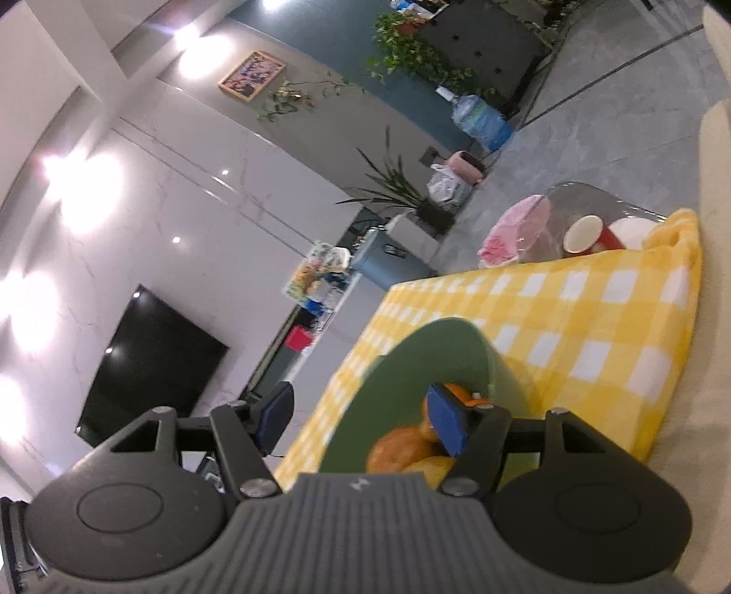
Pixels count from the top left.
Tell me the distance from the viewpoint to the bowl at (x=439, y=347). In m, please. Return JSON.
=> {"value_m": 0.27}
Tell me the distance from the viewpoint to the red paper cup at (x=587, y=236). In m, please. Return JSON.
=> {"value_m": 0.45}
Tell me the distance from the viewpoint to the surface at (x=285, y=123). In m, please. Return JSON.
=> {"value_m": 2.00}
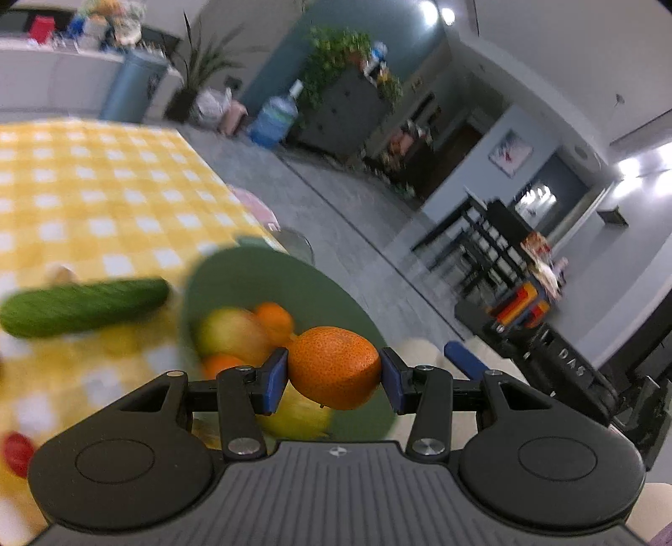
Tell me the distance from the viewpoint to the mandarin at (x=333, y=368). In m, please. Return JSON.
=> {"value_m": 0.13}
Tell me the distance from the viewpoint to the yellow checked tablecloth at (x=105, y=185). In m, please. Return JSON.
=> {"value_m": 0.29}
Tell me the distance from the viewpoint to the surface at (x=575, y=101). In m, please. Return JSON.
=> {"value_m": 2.36}
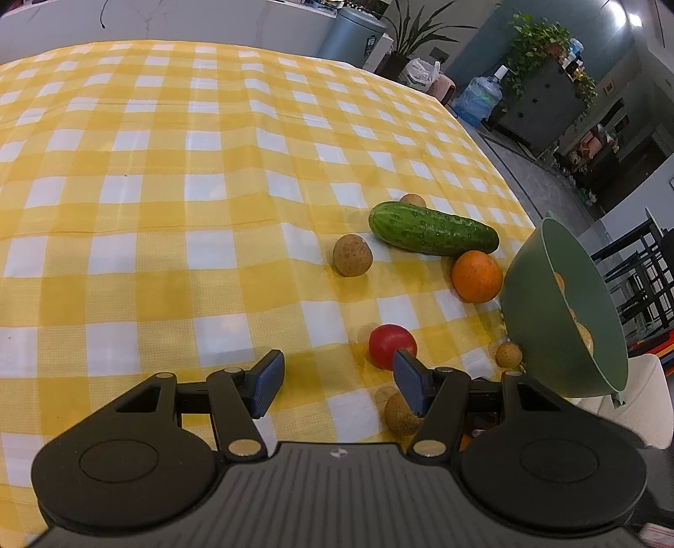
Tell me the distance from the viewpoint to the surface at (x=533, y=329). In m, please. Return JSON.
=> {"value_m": 0.22}
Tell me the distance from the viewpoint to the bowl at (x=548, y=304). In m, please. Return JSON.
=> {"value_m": 0.21}
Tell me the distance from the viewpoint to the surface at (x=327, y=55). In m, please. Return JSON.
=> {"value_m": 1.24}
